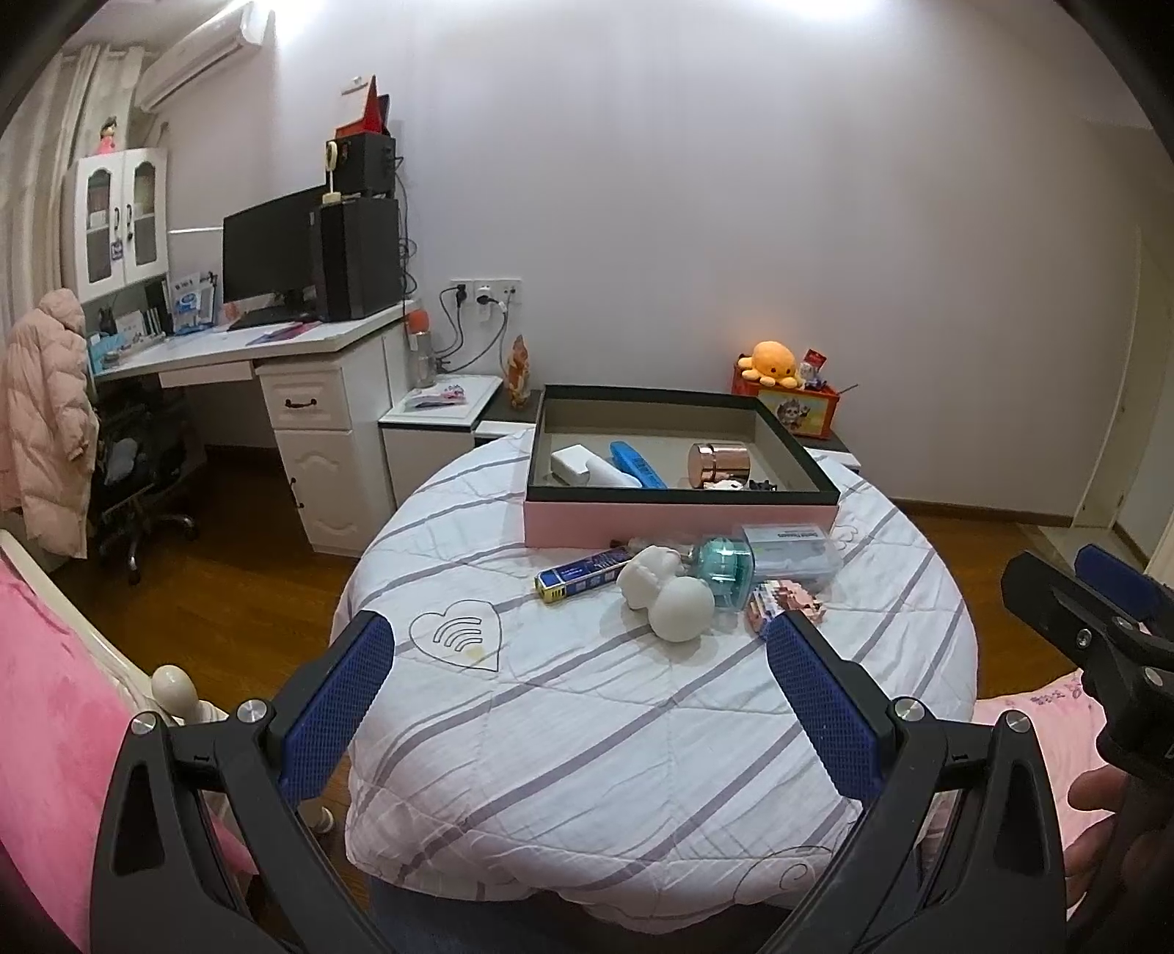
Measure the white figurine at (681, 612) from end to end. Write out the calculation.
Real span ≈ 4.7 cm
Edge pixels: (664, 640), (702, 581)
Span in pixels = √((702 − 664)² + (640 − 581)²) = 70 px
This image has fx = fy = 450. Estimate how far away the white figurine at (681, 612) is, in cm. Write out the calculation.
Distance = focal length × real span / span in pixels = 450 × 4.7 / 70 = 30.2 cm
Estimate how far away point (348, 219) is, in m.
0.99
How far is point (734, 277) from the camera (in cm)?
130.4
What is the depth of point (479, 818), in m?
0.19
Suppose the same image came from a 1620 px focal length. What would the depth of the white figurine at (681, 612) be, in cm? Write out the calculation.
Distance = focal length × real span / span in pixels = 1620 × 4.7 / 70 = 108.8 cm
